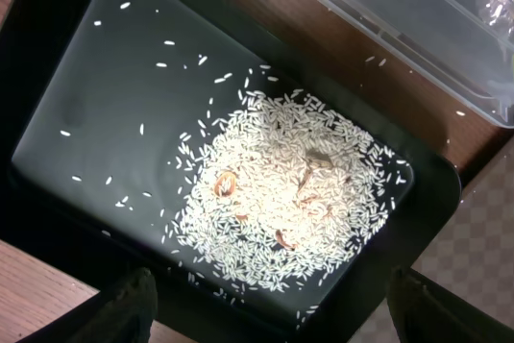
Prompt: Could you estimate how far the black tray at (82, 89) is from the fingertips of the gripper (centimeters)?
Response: ~18.7 cm

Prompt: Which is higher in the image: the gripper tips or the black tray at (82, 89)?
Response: the black tray at (82, 89)

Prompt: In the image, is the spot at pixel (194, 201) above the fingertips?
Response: yes

